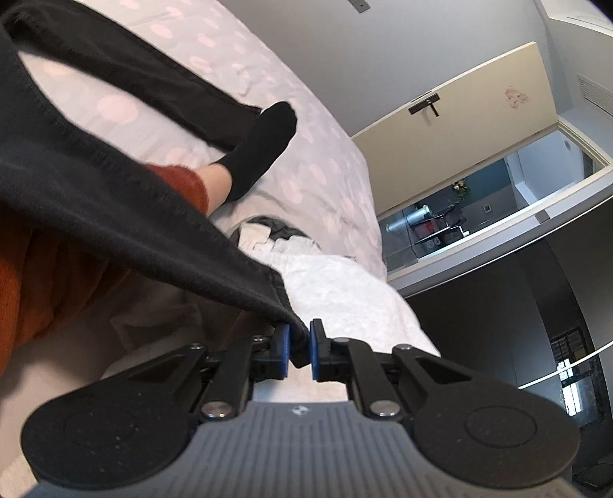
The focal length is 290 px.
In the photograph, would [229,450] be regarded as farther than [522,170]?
No

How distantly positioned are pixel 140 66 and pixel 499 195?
15.239 feet

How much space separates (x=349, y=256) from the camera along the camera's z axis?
737 millimetres

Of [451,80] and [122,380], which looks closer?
[122,380]

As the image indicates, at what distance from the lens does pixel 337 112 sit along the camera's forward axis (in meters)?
1.872

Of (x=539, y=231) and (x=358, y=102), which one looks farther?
(x=358, y=102)

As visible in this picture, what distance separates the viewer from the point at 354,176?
3.455 ft

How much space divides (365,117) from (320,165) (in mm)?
1346

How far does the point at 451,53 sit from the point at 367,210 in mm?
1540

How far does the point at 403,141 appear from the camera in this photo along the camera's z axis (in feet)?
6.349

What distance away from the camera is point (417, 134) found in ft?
6.145

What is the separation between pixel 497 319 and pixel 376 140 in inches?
58.06

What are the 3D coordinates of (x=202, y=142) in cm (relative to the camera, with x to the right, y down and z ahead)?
(-18.3, -20.7, 46.6)

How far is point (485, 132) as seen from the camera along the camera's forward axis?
5.770ft

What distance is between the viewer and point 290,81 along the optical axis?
980 millimetres

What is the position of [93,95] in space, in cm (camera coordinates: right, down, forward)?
(-31.6, -24.4, 29.0)

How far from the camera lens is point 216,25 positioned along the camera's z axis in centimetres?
70.0

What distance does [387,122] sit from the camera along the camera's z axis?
72.35 inches

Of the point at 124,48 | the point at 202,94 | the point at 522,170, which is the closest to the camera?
the point at 124,48

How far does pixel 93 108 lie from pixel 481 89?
224.5 centimetres

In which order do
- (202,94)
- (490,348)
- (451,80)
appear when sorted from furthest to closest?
(451,80), (490,348), (202,94)

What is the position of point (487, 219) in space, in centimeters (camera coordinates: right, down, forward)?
(281.3, -58.3, 372.5)

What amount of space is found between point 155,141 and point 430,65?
6.461 ft
